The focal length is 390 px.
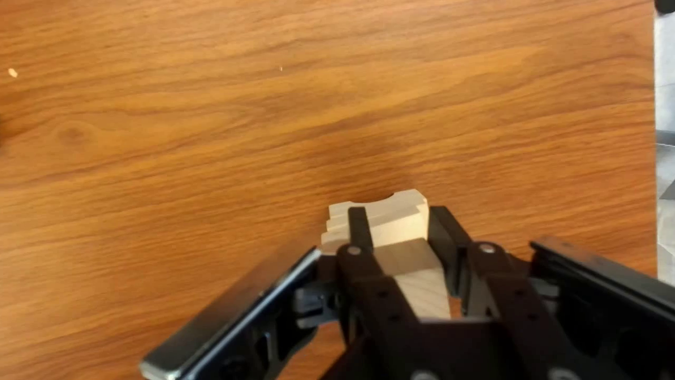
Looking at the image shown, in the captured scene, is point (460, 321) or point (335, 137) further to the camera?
point (335, 137)

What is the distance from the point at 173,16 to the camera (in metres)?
0.239

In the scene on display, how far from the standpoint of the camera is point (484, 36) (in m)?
0.245

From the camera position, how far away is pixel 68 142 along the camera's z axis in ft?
0.838

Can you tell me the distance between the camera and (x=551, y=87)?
254 mm

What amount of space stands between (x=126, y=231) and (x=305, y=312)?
0.732 feet

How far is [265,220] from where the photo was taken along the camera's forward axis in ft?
0.888

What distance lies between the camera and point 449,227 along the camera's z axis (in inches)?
5.60

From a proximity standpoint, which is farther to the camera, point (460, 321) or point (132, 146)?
point (132, 146)

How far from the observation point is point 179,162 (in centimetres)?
26.0

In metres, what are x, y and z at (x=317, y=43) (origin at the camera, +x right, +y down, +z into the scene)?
(-0.013, -0.094, 0.244)

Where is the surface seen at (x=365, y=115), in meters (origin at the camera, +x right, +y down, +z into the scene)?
(0.018, -0.050, 0.255)

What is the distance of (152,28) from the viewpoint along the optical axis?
0.240 meters

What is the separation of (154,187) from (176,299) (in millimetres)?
84

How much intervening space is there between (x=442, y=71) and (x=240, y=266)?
0.192m

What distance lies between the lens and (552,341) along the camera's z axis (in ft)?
0.258

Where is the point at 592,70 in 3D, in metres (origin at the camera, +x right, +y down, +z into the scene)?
(0.165, -0.078, 0.252)

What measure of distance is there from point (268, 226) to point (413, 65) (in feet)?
0.476

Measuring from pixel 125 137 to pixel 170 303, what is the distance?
0.123 metres
